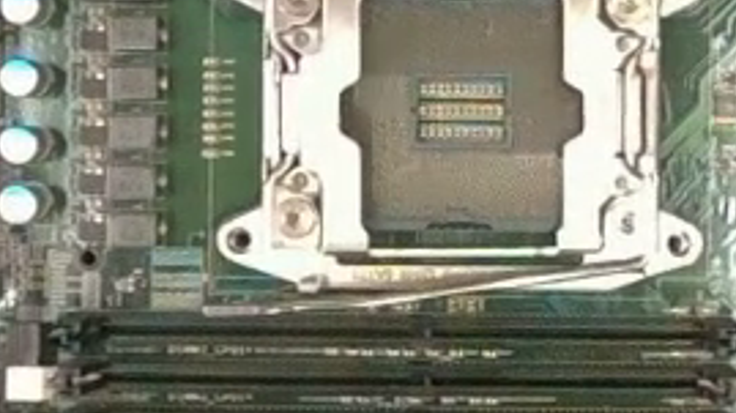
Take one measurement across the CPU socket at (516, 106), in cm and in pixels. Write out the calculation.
True size ≈ 8.4 cm
Opposite edges: (264, 106), (658, 106)
Size in the image = 658 − 264 = 394 px
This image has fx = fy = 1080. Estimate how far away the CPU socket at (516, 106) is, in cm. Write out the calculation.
Depth = focal length × true size ÷ size in the image = 1080 × 8.4 ÷ 394 = 23.0 cm
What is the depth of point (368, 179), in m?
0.23
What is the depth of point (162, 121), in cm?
23.0
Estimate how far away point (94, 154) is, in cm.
23.2
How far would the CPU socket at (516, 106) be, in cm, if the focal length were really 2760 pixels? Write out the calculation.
Depth = focal length × true size ÷ size in the image = 2760 × 8.4 ÷ 394 = 58.8 cm
